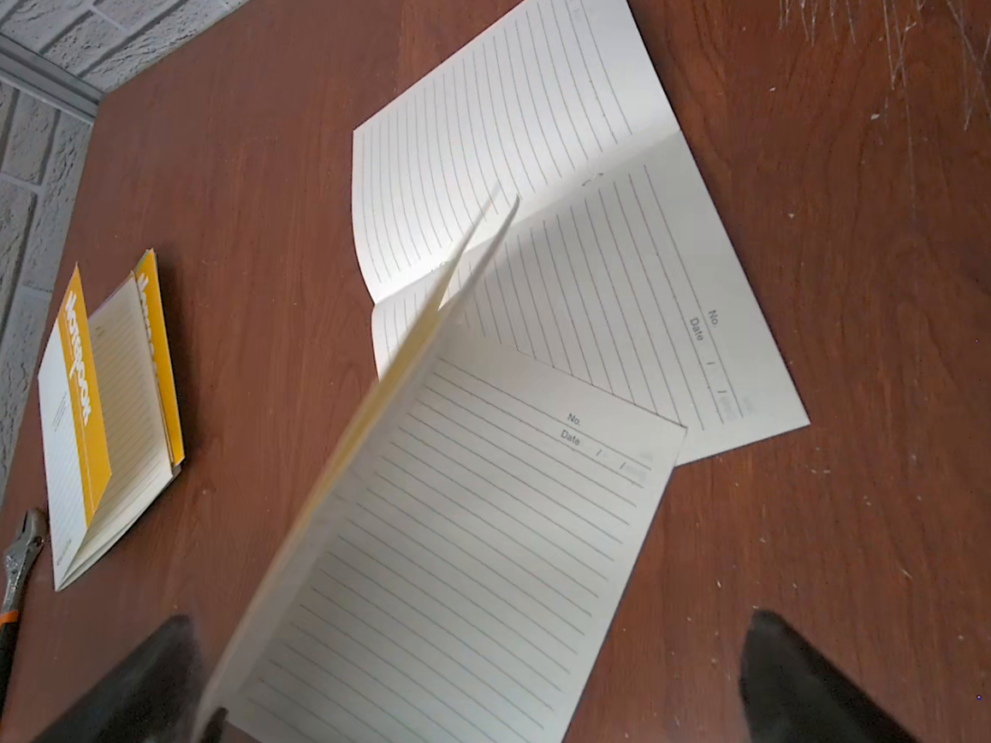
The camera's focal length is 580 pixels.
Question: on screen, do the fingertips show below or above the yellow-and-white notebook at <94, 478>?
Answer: below

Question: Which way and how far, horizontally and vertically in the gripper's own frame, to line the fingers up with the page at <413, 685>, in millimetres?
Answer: 34 millimetres left and 189 millimetres down

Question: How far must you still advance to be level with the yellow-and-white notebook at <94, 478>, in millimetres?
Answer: about 256 millimetres

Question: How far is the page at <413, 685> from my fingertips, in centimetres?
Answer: about 22.5 centimetres

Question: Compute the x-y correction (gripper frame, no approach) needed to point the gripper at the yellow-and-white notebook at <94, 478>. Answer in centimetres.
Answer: 27.7 centimetres left and 18.7 centimetres down

